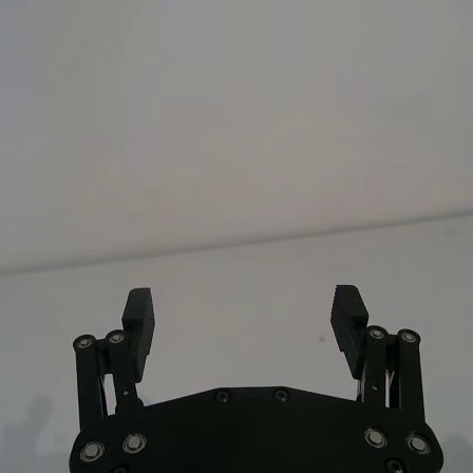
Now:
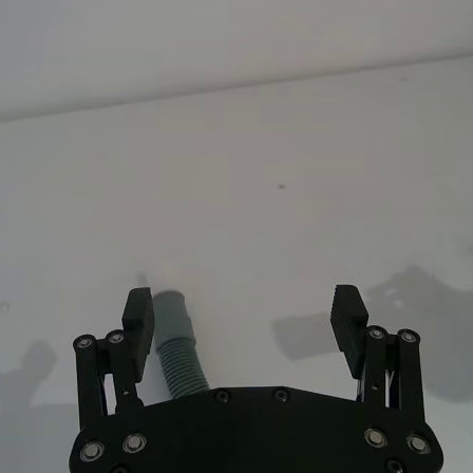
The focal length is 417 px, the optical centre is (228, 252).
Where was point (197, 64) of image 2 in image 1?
[251, 223]
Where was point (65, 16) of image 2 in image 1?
[143, 191]
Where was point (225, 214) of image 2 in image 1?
[265, 368]
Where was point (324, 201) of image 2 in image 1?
hidden
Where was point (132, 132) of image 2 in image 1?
[190, 281]
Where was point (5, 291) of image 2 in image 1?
[63, 430]
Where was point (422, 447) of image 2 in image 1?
on the gripper
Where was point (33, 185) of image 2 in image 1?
[101, 327]
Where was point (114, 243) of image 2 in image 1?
[162, 390]
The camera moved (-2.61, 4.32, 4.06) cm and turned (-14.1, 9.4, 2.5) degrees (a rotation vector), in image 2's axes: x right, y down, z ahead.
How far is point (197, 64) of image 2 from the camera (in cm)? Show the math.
Match in image 1: (251, 223)
Lens distortion: small
With the camera's turn undone = (251, 223) rotated by (14.1, -9.4, -2.5) degrees = (178, 116)
Shift in y = 116 - 64 = 52 px
Pixels from centre = 116 - 252 = -136 px
Depth = (focal length × move down - pixels from centre × move ahead) / shift = (417 × 4.32 - (-136) × 4.06) / 52 = (1801.44 - (-552.16)) / 52 = 2353.6 / 52 = 45.3 cm
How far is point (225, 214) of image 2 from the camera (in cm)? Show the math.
Match in image 1: (265, 368)
Lens distortion: small
With the camera's turn undone = (265, 368) rotated by (14.1, -9.4, -2.5) degrees = (199, 262)
Shift in y = 262 - 214 = 48 px
Pixels from centre = 262 - 252 = 10 px
Depth = (focal length × move down - pixels from centre × move ahead) / shift = (417 × 4.32 - 10 × 4.06) / 48 = (1801.44 - 40.6) / 48 = 1760.84 / 48 = 36.7 cm
